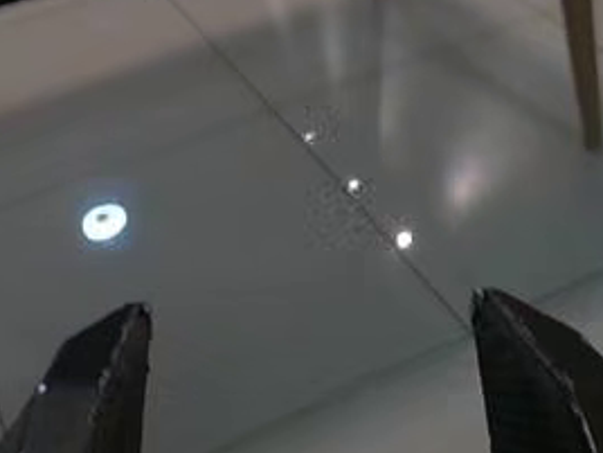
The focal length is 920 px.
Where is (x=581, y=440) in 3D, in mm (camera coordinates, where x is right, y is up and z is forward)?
(25, -19, 84)

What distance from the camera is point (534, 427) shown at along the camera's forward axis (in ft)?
0.304

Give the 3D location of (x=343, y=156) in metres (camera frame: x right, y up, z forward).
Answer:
(0.060, 0.102, 1.341)

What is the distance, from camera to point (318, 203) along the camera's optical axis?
49.93 inches

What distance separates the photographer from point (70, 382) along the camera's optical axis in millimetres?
90

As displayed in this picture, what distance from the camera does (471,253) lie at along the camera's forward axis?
1.182 meters

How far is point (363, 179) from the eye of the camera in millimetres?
1304

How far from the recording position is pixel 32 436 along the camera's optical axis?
0.279 ft

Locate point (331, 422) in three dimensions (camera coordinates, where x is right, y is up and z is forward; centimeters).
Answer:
(3.2, -21.1, 100.3)

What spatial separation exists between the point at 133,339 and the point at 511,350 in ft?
0.146

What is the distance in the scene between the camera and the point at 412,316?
1109 millimetres

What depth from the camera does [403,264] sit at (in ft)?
3.854

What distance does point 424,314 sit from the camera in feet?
3.646

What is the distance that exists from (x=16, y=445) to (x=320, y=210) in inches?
46.17
